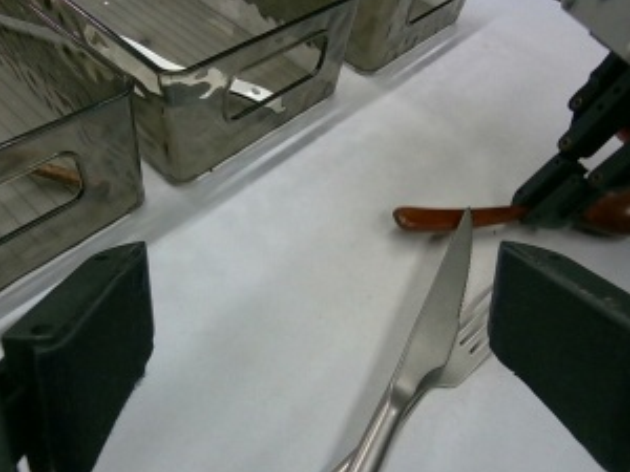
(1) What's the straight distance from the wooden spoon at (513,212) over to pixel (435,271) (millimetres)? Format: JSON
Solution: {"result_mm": 64}
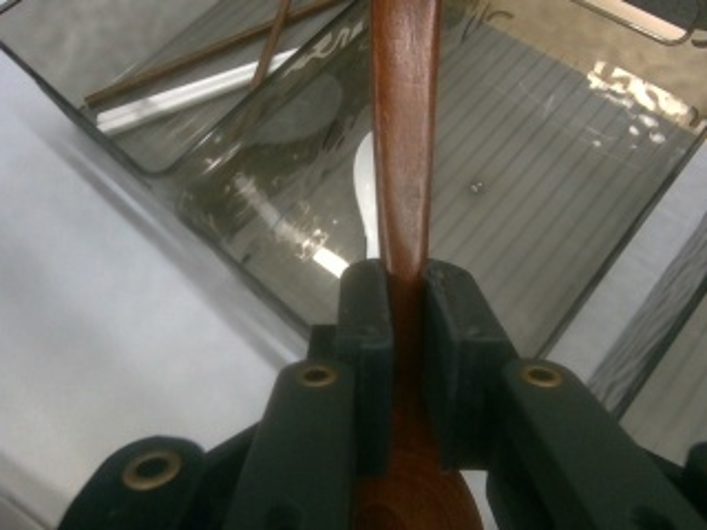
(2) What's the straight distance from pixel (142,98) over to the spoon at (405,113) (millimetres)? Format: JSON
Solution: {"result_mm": 293}
